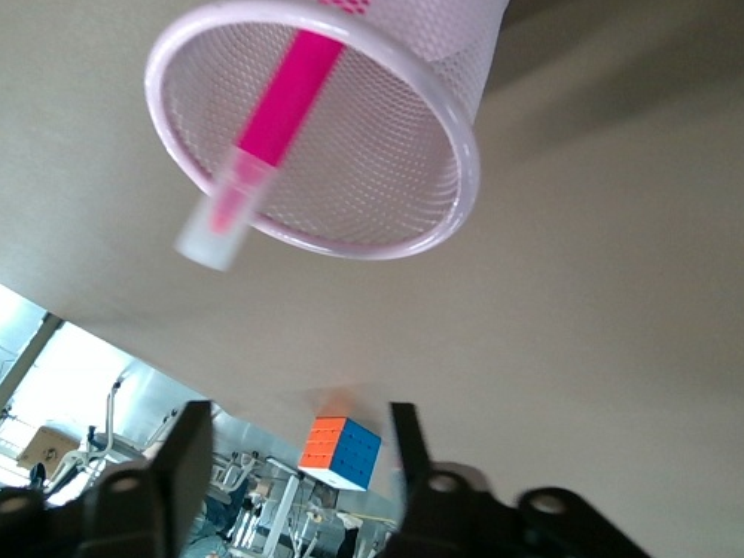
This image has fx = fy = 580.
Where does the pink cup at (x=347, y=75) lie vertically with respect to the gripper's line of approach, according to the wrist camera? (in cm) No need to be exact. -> up by 11
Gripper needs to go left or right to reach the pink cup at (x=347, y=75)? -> right
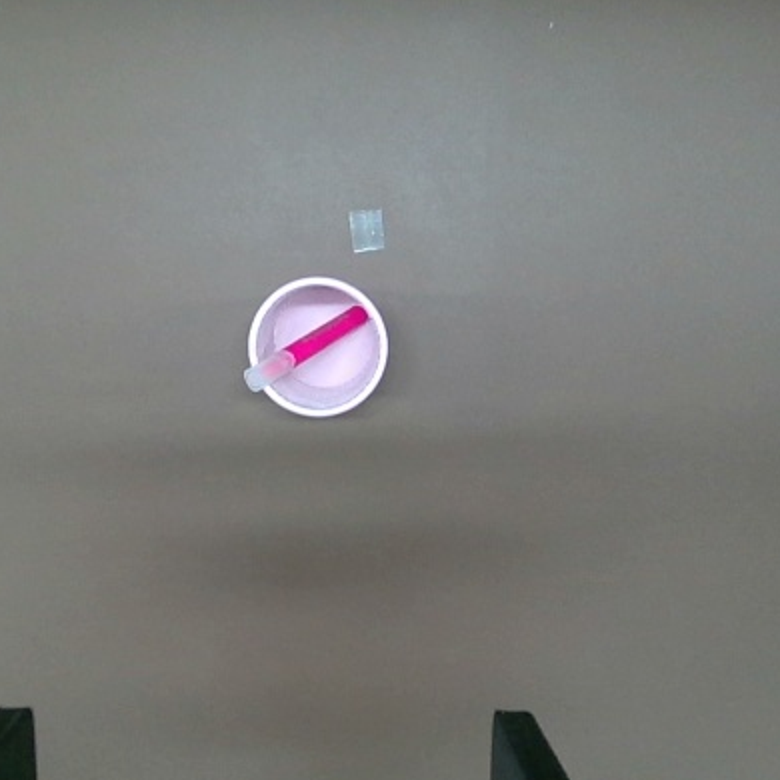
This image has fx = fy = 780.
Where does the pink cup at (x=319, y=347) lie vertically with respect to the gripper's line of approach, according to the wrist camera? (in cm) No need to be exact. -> up by 9
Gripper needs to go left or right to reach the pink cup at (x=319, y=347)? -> right
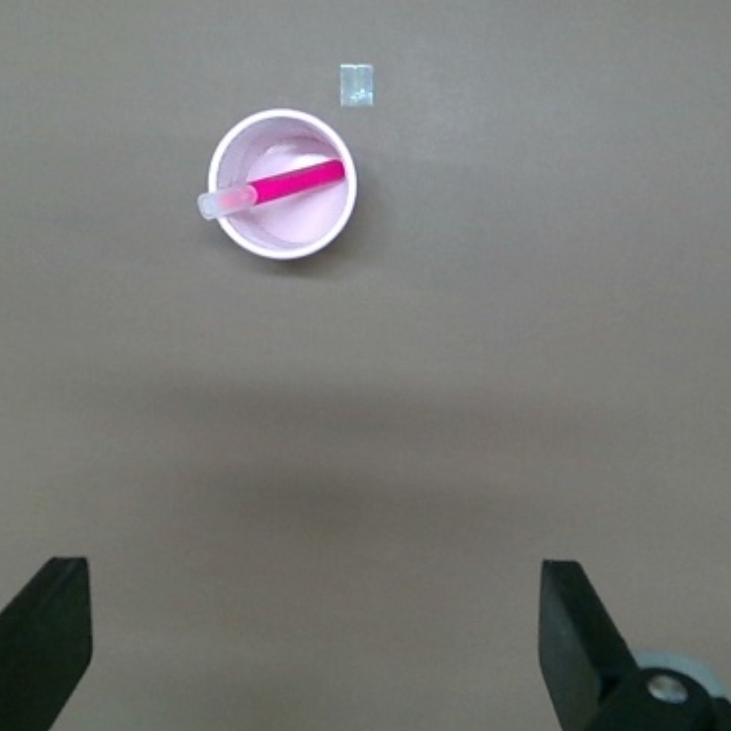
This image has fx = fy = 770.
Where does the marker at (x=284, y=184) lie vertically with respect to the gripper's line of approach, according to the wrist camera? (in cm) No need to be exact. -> up by 10
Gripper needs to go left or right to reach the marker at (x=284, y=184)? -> left
